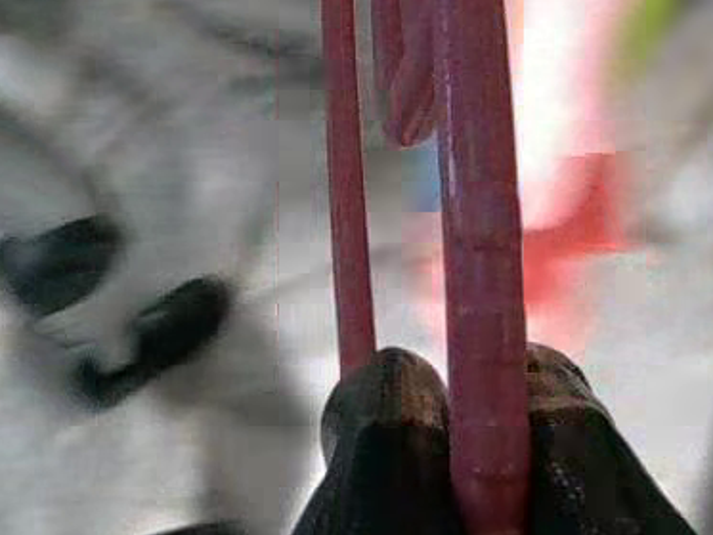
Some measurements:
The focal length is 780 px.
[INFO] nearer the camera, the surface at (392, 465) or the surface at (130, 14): The surface at (392, 465)
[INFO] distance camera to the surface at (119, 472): 76 cm
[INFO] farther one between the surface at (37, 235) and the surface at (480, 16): The surface at (37, 235)
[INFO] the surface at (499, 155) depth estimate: 7 cm
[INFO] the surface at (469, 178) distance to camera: 7 cm
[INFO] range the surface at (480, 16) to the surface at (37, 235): 42 cm
